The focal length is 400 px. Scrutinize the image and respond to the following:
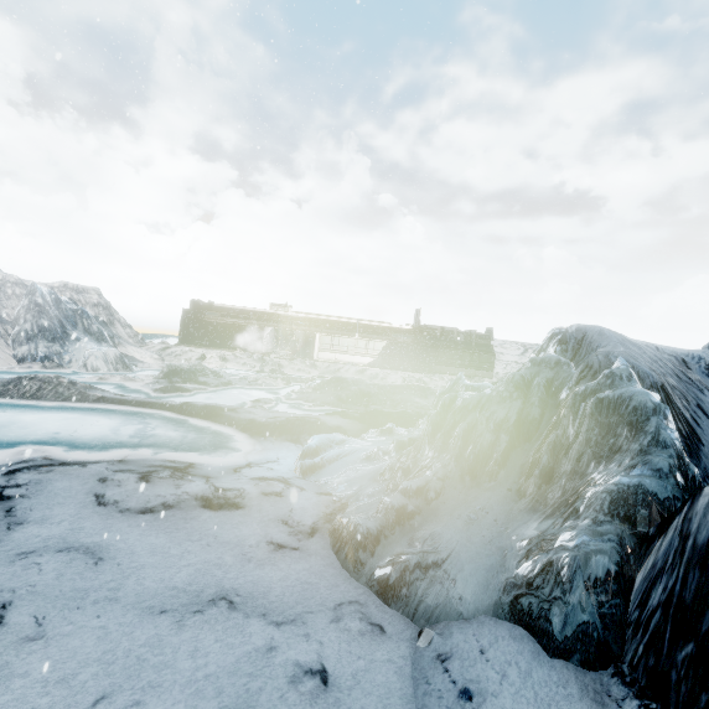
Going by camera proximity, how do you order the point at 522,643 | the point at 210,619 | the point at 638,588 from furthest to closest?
the point at 210,619 > the point at 522,643 > the point at 638,588

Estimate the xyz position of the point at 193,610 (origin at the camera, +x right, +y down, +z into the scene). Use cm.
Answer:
(-234, 371, 588)

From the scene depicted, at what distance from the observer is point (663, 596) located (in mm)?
4508

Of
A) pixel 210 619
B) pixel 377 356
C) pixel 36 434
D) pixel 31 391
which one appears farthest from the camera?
pixel 377 356

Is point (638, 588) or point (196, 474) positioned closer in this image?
point (638, 588)

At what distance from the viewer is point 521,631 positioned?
17.7 ft

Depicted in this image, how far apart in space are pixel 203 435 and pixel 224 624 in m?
10.6

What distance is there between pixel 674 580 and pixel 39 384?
70.8ft

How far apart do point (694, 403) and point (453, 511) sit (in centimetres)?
548

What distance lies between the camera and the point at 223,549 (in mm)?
7531

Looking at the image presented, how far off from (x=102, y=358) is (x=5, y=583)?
75.2ft

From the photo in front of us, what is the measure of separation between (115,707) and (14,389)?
1738 cm

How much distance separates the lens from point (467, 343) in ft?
137

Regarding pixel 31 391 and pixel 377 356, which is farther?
pixel 377 356

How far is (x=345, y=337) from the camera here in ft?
133

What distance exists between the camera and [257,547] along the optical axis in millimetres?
7731

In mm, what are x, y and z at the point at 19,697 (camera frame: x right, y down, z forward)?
(-3589, 3658, 4322)

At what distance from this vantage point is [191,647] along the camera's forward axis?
5.22 meters

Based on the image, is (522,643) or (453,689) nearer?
(453,689)

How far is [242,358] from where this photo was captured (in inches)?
1417

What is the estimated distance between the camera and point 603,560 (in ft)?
16.6

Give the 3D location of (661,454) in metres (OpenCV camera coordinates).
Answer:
(4.13, 1.34, 5.51)

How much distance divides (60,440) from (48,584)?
8.89 m
